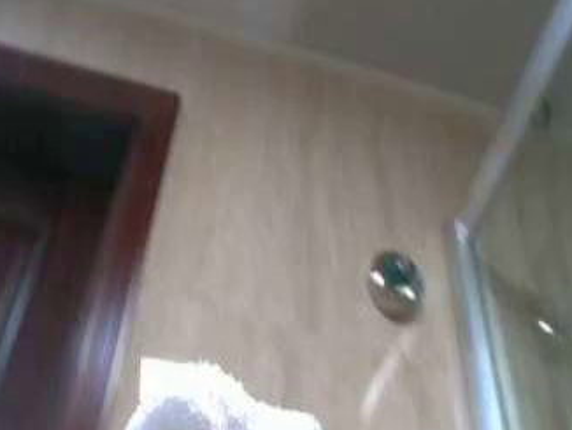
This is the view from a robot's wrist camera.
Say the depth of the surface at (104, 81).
103.0 cm.
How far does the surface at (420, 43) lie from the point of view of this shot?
122.8 cm.
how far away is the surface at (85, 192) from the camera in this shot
101.9 cm.
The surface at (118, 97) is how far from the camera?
101.8 cm.
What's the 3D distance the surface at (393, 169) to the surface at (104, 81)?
55.2 cm.
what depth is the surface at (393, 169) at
112.0 cm.
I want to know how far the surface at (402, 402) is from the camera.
80.7 cm.
